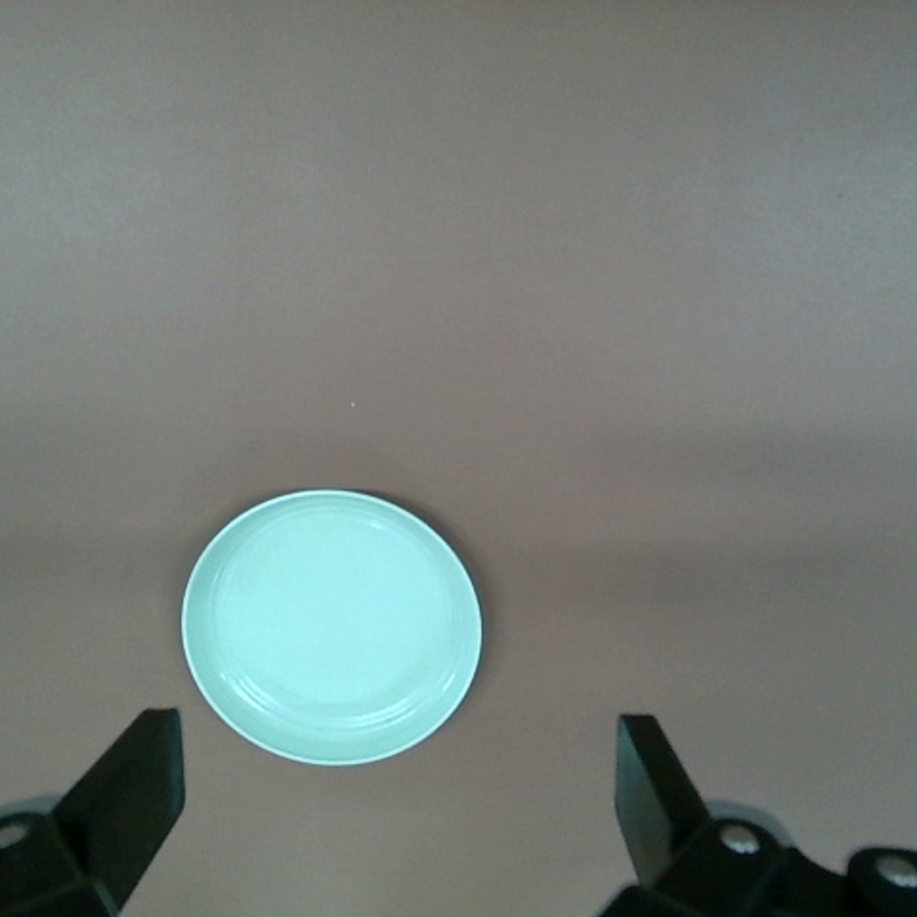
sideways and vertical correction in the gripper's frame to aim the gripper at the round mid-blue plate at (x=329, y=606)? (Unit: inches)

2.8 in left; 3.1 in down.

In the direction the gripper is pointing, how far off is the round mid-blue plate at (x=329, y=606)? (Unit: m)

0.336 m.

